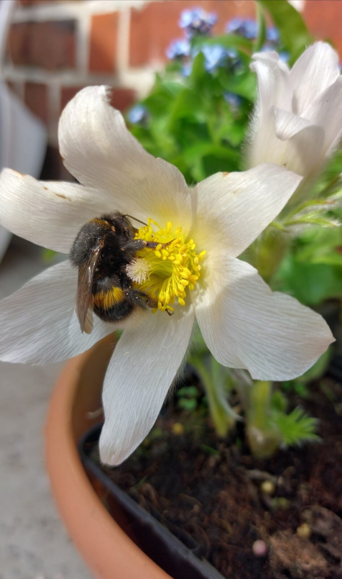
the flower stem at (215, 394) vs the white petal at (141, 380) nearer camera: The white petal
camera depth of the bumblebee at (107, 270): 4 inches
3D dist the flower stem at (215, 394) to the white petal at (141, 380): 2 inches
